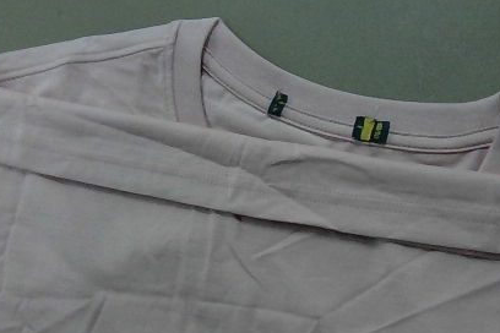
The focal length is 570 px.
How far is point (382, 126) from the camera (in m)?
0.28
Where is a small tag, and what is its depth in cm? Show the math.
Pixel: (369, 130)
Edges: (354, 127), (387, 133)
Size in pixels = √((387 - 354)² + (133 - 127)²) = 34 px
Real size ≈ 1.6 cm
Depth = focal length · real size / size in pixels = 570 · 1.6 / 34 = 26.8 cm
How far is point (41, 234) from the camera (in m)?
0.31
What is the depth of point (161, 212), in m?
0.30
